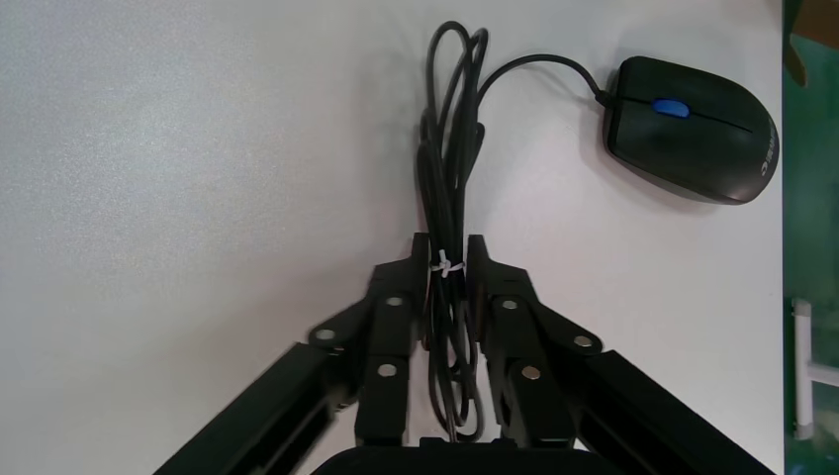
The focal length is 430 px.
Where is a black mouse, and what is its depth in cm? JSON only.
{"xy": [693, 130], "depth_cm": 20.0}
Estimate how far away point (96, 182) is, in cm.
14.4
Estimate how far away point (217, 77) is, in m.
0.155
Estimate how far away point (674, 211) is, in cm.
22.2
